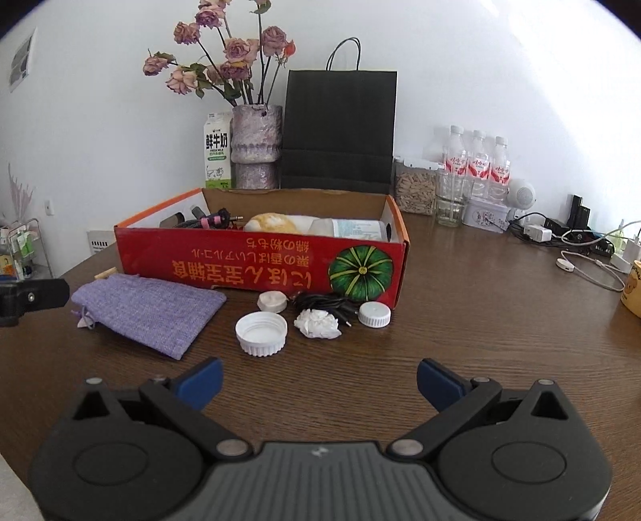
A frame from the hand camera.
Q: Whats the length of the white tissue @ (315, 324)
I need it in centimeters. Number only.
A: 3.7
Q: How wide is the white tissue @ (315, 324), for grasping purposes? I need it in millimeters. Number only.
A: 23
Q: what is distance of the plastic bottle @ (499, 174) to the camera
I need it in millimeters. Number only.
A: 599
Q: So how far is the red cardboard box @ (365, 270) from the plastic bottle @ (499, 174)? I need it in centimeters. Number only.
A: 58.4
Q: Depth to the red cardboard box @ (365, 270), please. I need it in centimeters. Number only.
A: 26.6
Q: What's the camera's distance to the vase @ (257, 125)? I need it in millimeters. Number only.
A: 607
